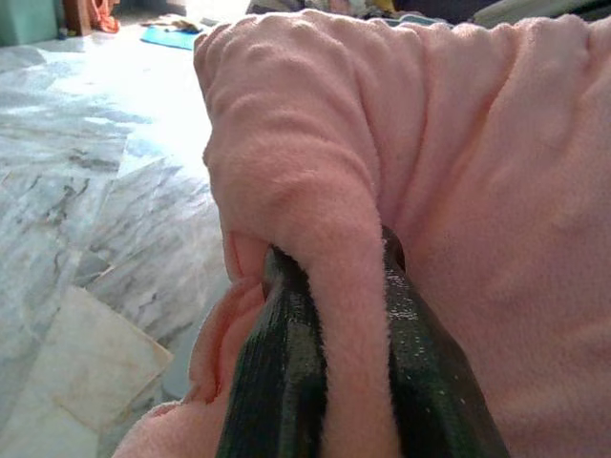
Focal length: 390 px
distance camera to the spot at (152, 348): 895 millimeters
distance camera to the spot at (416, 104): 113 millimeters
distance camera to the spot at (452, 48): 119 millimeters
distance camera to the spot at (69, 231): 1105 millimeters
